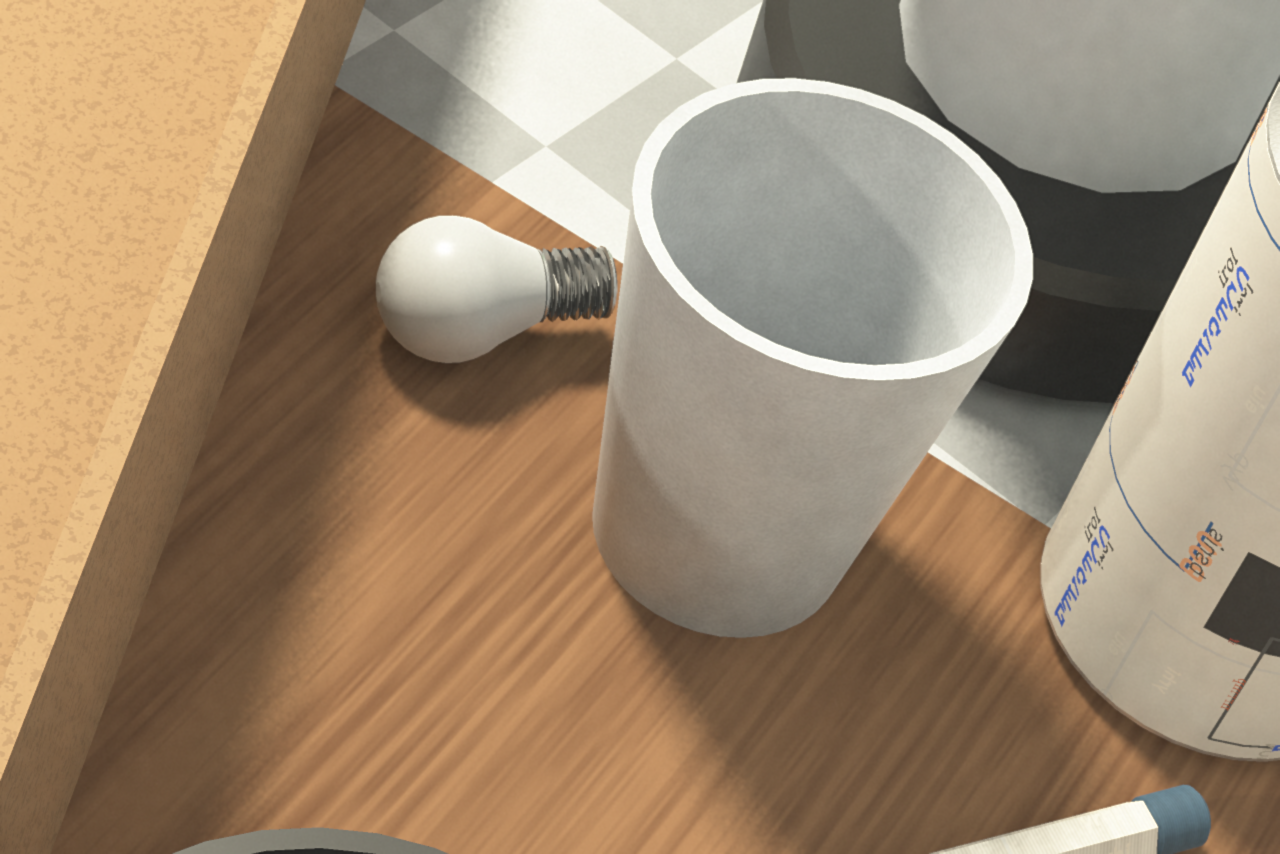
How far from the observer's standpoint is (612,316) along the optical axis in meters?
0.564

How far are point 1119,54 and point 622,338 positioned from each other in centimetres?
11.9

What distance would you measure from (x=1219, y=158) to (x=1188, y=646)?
0.375 ft

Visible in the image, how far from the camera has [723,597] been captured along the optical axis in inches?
20.04

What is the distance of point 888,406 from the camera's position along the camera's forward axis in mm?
461

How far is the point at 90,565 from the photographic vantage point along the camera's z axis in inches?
16.34

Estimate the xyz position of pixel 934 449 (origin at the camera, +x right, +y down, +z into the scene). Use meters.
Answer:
(0.056, 0.004, 0.560)

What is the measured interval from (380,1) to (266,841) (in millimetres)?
281

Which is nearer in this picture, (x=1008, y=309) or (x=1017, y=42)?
(x=1008, y=309)

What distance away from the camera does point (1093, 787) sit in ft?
1.692

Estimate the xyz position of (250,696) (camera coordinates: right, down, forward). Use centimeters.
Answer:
(-6.5, 4.5, 49.1)

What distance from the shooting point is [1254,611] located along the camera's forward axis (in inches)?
19.35

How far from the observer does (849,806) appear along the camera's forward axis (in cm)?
50.2

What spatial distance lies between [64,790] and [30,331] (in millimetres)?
103

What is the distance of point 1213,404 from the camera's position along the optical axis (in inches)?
18.66

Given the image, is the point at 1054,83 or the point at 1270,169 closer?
the point at 1270,169
